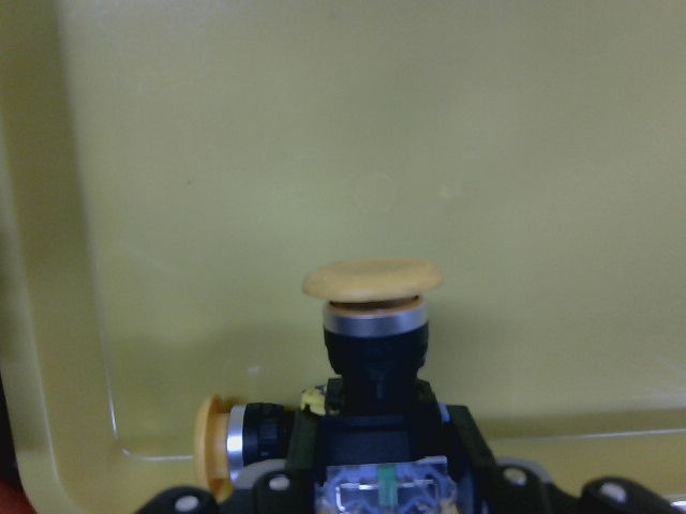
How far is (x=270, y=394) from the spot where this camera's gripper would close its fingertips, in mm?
65

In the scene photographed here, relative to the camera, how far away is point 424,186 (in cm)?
19.5

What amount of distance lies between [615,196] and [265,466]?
0.166 metres

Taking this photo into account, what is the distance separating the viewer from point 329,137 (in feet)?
0.625

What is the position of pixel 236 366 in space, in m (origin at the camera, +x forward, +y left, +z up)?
(0.205, 0.047, -0.047)

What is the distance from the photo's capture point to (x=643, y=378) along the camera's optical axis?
211 millimetres

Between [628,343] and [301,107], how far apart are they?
0.544ft

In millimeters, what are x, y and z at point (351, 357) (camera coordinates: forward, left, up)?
(144, 0, -30)

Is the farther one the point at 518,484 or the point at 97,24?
the point at 97,24

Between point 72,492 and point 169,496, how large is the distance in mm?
114

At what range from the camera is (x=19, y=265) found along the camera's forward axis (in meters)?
0.169

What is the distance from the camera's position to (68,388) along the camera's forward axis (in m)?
0.188

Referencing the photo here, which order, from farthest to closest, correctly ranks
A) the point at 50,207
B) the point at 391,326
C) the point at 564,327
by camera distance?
the point at 564,327, the point at 50,207, the point at 391,326

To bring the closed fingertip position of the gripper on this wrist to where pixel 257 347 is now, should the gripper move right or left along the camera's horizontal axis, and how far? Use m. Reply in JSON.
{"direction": "left", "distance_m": 0.049}

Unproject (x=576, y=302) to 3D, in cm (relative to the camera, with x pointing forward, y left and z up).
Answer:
(20.5, -9.4, -2.0)

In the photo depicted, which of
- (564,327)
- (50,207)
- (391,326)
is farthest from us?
(564,327)

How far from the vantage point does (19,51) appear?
167 mm

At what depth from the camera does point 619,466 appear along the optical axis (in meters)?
0.203

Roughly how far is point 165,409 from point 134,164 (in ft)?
0.333

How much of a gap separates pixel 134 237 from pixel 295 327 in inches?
2.87

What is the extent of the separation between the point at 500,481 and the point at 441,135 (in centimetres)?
12.5

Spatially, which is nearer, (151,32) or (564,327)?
(151,32)

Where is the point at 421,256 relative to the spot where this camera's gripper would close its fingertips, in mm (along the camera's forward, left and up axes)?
(40, -18, 59)

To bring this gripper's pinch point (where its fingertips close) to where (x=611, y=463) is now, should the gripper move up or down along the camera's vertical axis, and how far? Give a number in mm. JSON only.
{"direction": "down", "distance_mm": 27}

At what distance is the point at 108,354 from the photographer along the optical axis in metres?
0.203

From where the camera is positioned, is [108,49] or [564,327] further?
[564,327]

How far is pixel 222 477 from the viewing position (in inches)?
7.05
